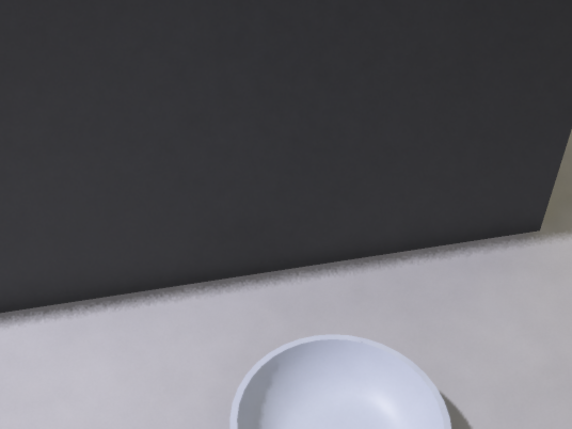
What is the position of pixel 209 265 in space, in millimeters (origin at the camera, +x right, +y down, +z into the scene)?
(-42, 28, 373)

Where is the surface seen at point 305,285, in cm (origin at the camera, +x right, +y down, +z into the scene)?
(1.1, 4.0, 37.8)

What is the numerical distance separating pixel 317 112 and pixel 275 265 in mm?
99

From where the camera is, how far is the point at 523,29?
325 millimetres

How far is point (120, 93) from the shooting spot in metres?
0.298

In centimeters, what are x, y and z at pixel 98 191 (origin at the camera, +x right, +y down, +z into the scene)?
(-9.1, -1.1, 32.7)

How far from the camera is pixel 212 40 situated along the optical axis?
0.293 m

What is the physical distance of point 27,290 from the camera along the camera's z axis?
0.355 metres

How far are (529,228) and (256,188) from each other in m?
0.178

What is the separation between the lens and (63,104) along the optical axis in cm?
29.5

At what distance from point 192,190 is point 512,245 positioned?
0.197 meters

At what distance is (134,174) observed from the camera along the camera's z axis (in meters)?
0.326

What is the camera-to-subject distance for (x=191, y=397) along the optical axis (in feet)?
1.048

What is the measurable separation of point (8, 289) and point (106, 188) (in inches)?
3.20

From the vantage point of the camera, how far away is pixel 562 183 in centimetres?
45.7

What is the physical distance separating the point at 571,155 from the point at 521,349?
19.7 cm

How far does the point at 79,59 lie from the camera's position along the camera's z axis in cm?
28.4
